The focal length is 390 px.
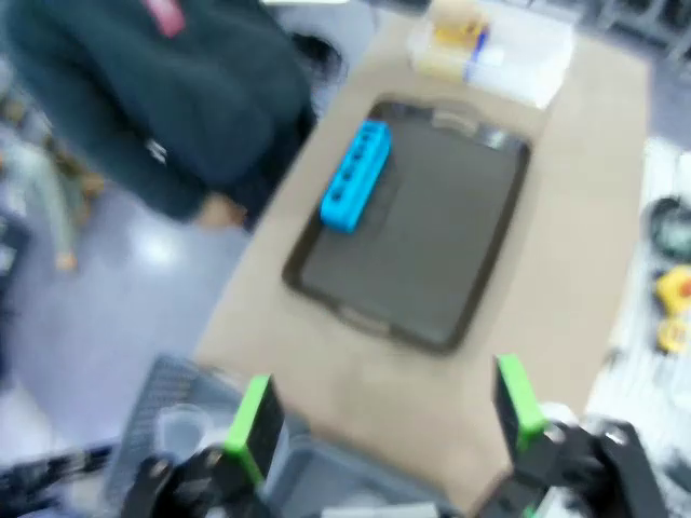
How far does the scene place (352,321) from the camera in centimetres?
54.2

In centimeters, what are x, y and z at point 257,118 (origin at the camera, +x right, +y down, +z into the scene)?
(-15.4, -24.9, 62.2)

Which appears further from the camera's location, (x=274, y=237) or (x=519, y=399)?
(x=274, y=237)

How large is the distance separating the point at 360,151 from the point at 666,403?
746 mm

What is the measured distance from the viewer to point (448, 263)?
57.1 cm

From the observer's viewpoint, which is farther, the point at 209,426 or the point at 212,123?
the point at 212,123

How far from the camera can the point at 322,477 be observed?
51.3cm

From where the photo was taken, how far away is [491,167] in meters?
0.605

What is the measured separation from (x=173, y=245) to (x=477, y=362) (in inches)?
64.19

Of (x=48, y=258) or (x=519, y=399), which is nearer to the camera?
(x=519, y=399)

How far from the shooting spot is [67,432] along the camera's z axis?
159.1cm

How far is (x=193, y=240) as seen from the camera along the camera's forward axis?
68.87 inches

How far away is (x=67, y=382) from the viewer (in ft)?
5.472

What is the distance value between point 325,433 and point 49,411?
6.827 ft

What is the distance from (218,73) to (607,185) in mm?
663

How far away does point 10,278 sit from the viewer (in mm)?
1888

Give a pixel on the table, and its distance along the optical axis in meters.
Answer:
(385, 408), 0.533 meters

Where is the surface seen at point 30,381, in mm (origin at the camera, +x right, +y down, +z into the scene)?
(-1907, 698, 1723)
